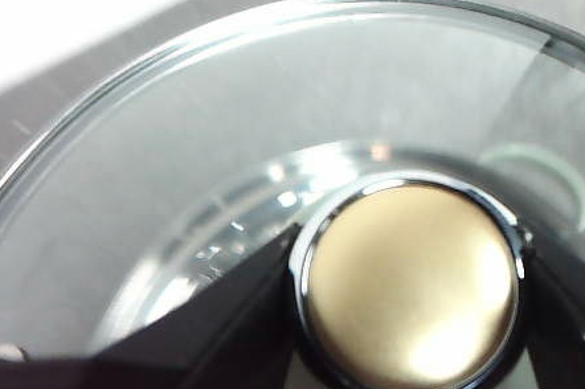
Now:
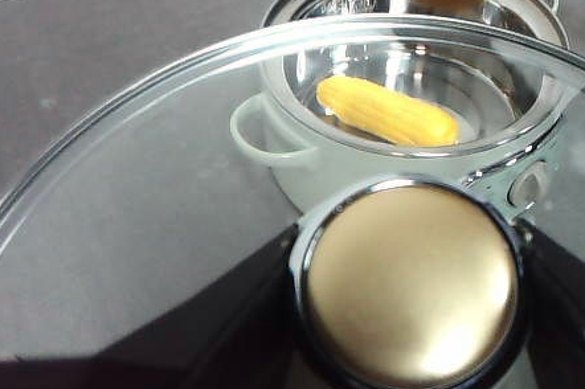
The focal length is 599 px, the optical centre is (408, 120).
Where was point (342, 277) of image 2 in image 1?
moved
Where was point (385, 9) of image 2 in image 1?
hidden
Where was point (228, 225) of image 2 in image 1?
out of view
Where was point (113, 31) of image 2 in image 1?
out of view
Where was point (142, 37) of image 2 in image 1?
out of view
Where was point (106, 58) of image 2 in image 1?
out of view
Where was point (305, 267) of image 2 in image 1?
moved
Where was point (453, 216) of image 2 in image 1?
moved
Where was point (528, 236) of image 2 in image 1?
on the gripper
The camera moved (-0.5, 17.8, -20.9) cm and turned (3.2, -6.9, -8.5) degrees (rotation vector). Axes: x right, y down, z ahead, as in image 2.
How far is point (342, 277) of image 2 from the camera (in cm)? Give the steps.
In image 1: it moved, so can't triangulate
Depth by eye ≈ 10.1 cm
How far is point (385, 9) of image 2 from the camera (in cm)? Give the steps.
In image 1: hidden, so can't triangulate
Depth by eye ≈ 53.1 cm
